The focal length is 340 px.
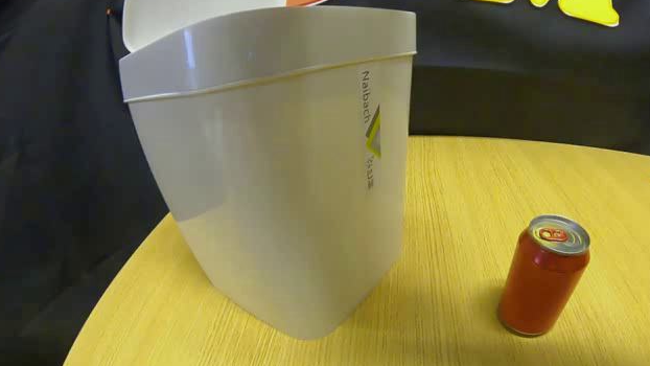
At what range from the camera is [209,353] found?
257 mm

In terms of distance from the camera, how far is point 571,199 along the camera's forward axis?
40.3cm

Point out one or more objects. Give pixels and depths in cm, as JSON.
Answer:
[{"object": "white bin", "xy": [278, 172], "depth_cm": 18.9}, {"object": "table", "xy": [423, 360], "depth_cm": 22.4}, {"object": "red pop can", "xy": [544, 276], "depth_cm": 19.1}]

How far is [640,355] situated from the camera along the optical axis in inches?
6.19

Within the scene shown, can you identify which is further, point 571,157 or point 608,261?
point 571,157

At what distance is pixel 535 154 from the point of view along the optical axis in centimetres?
55.0

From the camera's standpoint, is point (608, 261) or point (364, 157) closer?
point (364, 157)

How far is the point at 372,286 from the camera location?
30.3cm

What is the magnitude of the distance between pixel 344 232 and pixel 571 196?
391mm

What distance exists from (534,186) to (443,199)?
15.8 cm

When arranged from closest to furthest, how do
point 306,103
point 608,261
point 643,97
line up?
point 306,103 → point 608,261 → point 643,97

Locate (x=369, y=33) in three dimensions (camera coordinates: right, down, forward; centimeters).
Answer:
(2.1, -11.3, 20.1)

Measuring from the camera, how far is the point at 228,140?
17.3 centimetres

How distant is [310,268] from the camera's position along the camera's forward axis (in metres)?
0.229

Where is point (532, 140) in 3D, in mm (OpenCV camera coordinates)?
(412, -120, 590)

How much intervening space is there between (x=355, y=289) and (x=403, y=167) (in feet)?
0.433

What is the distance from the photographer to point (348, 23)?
184mm

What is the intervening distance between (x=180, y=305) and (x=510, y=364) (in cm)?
33.3
